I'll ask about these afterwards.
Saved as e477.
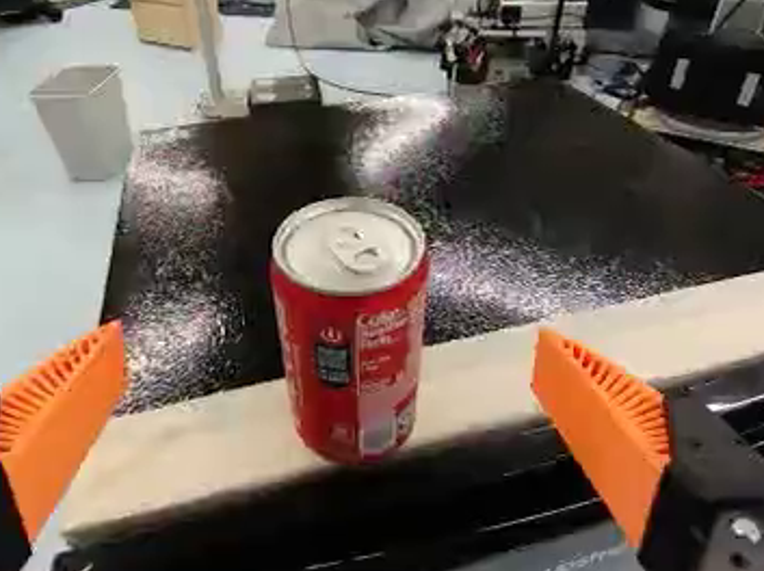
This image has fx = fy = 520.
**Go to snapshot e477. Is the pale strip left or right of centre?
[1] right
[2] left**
[2]

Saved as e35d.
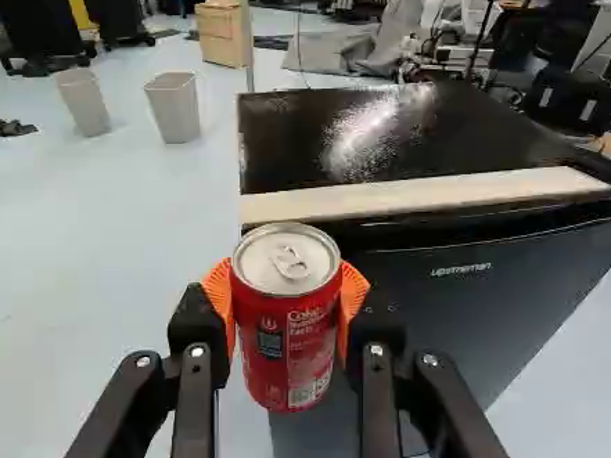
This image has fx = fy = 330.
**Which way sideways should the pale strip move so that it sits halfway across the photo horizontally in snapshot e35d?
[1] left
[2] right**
[1]

